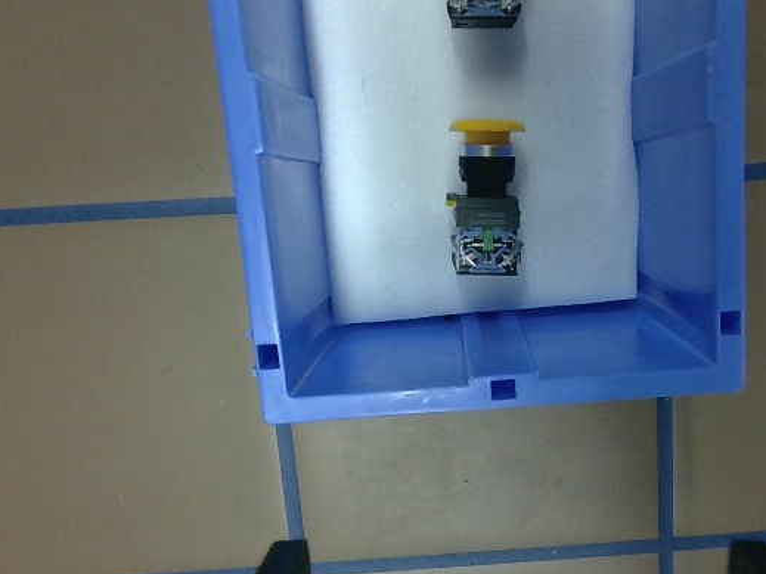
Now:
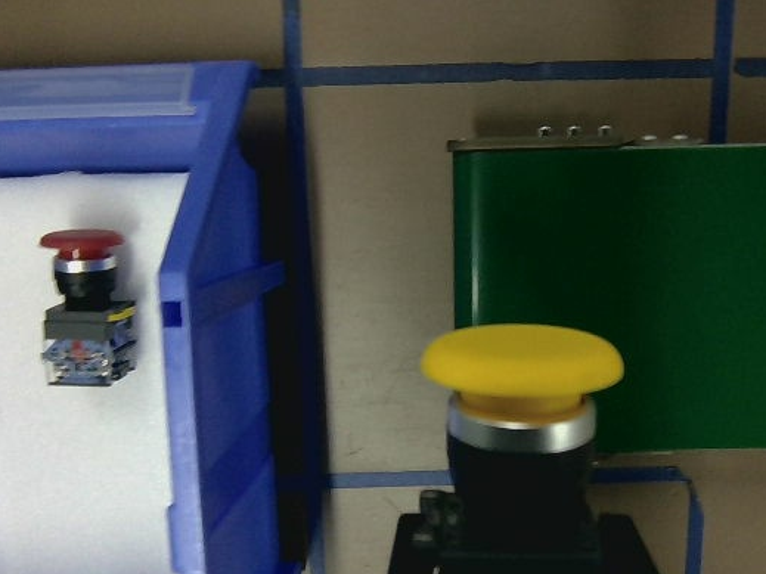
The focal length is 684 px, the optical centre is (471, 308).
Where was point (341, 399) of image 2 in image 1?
hidden
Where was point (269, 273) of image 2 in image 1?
out of view
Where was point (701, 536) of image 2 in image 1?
out of view
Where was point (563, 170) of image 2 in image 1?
out of view
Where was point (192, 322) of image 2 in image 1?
out of view
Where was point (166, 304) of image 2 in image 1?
out of view
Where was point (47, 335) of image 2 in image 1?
out of view
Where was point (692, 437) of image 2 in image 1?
out of view
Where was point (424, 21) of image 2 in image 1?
out of view
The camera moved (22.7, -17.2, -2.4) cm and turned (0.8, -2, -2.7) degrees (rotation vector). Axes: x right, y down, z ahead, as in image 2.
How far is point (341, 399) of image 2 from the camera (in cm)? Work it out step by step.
Same point in image 1: hidden, so can't triangulate
Depth by eye ≈ 41.8 cm
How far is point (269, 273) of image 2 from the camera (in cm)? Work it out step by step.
Same point in image 1: out of view, so can't triangulate
Depth by eye ≈ 37.5 cm
